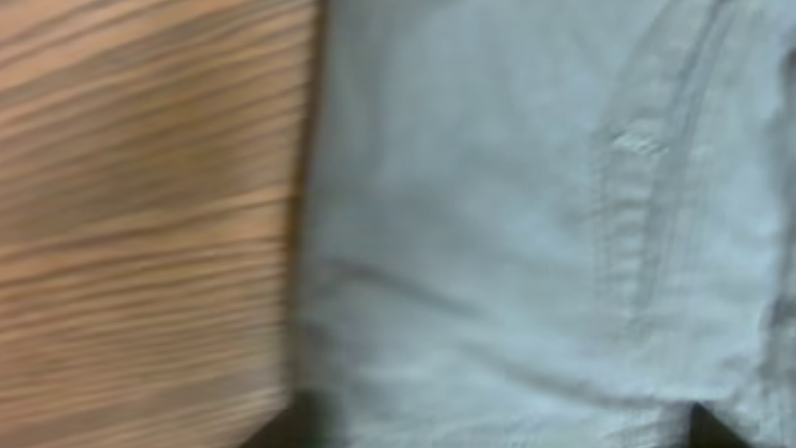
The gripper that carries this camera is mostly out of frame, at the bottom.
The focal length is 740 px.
[request] Check whether the end effector's approach axis comes within 1 inch of the grey fabric located at (683, 5).
[reply] No
